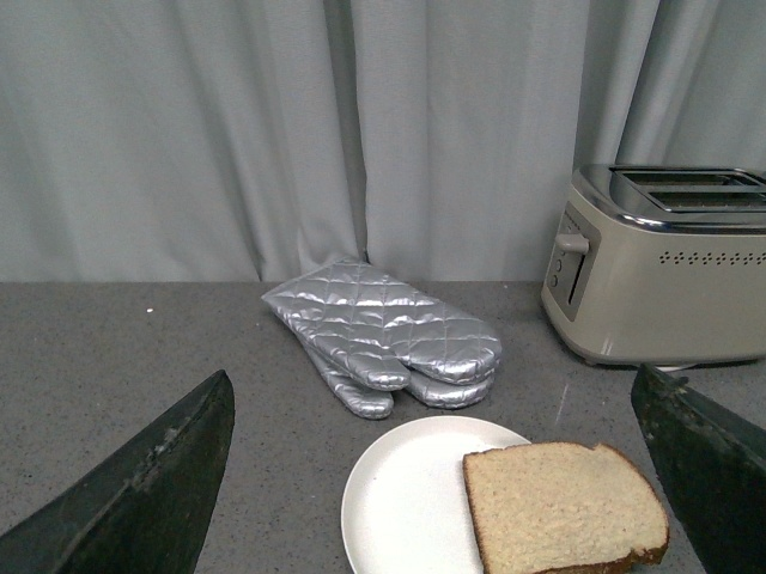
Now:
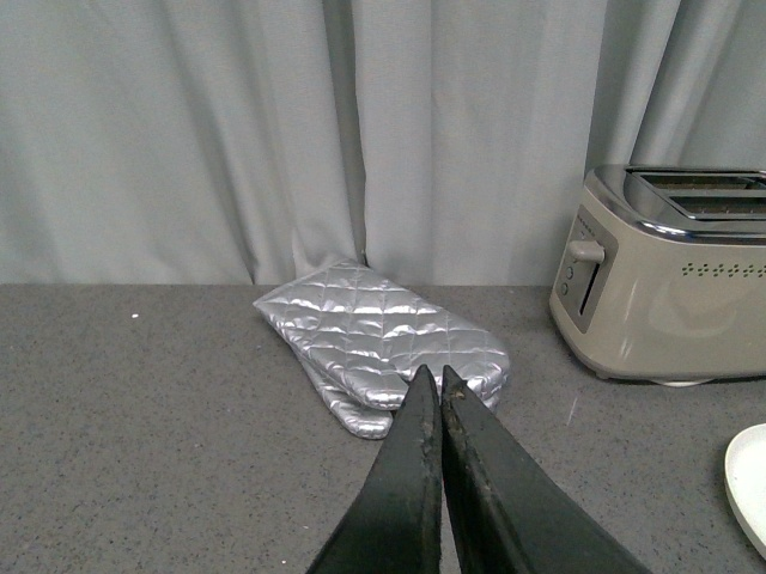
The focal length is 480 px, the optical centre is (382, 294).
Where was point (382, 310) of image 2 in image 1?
[382, 302]
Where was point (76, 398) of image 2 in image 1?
[97, 384]
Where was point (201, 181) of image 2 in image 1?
[212, 182]
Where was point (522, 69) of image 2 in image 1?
[511, 76]
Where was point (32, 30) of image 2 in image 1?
[59, 45]
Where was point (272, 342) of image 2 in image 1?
[279, 333]
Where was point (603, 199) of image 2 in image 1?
[588, 195]
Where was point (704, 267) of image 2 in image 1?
[680, 255]
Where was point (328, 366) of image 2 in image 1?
[332, 352]
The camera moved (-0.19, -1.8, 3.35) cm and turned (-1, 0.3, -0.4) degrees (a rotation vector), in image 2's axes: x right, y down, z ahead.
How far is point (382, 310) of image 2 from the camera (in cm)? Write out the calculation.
In image 1: (382, 302)
Lens distortion: small
Without the rotation = (382, 302) rotated by (1, -0.3, 0.4) degrees = (379, 294)
Shift in y = 294 − 310 = -16 px
Pixels from centre = 294 − 294 = 0 px
Depth = (focal length × move down − pixels from centre × move ahead) ÷ shift = (480 × (-1.8) − 0 × 3.35) ÷ (-16) = (-864 − 0) ÷ (-16) = -864 ÷ (-16) = 54.0 cm
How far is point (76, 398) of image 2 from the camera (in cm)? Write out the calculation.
In image 1: (97, 384)
Lens distortion: small
Without the rotation = (97, 384) rotated by (1, -0.3, 0.4) degrees = (94, 374)
Shift in y = 374 − 398 = -24 px
Pixels from centre = 374 − 294 = 80 px
Depth = (focal length × move down − pixels from centre × move ahead) ÷ shift = (480 × (-1.8) − 80 × 3.35) ÷ (-24) = (-864 − 268) ÷ (-24) = -1132 ÷ (-24) = 47.2 cm
